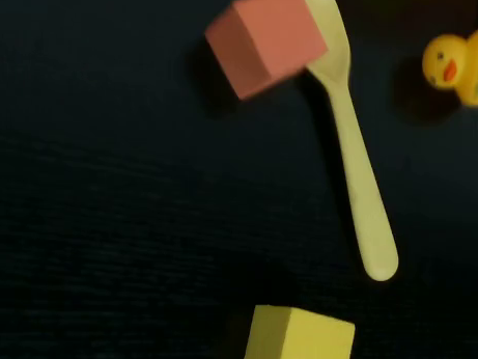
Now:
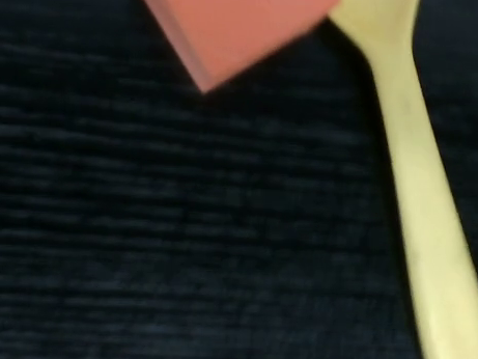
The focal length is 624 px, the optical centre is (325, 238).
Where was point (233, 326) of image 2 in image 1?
[256, 235]
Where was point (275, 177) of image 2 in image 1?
[276, 151]
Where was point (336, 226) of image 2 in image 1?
[309, 181]
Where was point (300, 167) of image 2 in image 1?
[289, 146]
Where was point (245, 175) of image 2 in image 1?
[260, 148]
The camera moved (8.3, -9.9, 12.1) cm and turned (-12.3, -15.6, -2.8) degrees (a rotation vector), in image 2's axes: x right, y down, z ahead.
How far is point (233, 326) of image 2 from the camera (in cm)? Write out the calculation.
In image 1: (256, 235)
Lens distortion: small
Corrected for the turn = (256, 235) rotated by (12.3, 15.6, 2.8) degrees = (432, 98)
Disparity in y = 98 - 326 = -228 px
Pixels from centre = 98 - 238 = -140 px
Depth = (focal length * move down - pixels from centre * move ahead) / disparity = (624 * (-9.9) - (-140) * 12.1) / (-228) = (-6177.6 - (-1694)) / (-228) = -4483.6 / (-228) = 19.7 cm
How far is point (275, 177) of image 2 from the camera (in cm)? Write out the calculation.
In image 1: (276, 151)
Lens distortion: small
Corrected for the turn = (276, 151) rotated by (12.3, 15.6, 2.8) degrees = (458, 6)
Disparity in x = 458 - 275 = 183 px
Pixels from centre = 458 - 325 = 133 px
Depth = (focal length * move right - pixels from centre * move ahead) / disparity = (624 * 8.3 - 133 * 12.1) / 183 = (5179.2 - 1609.3) / 183 = 3569.9 / 183 = 19.5 cm
